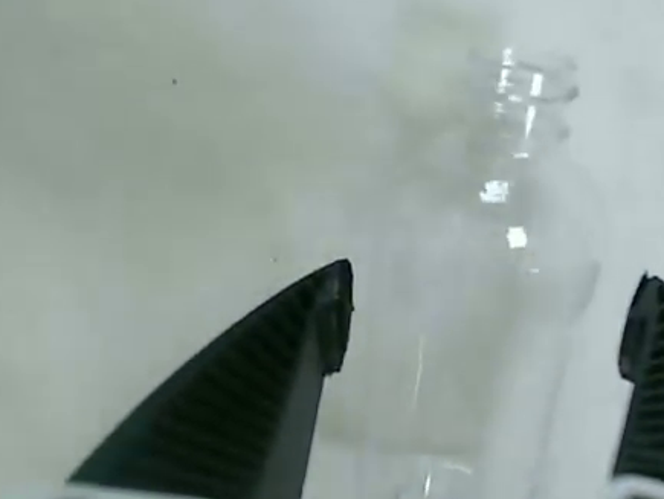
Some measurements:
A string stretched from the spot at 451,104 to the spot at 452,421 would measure 3in.
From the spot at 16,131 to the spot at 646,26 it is 5in.
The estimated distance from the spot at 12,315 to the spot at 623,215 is 6in.
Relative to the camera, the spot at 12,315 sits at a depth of 7in.
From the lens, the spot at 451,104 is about 5in away.
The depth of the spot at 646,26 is 5in.
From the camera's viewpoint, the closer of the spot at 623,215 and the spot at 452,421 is the spot at 623,215.
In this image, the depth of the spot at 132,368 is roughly 7in.
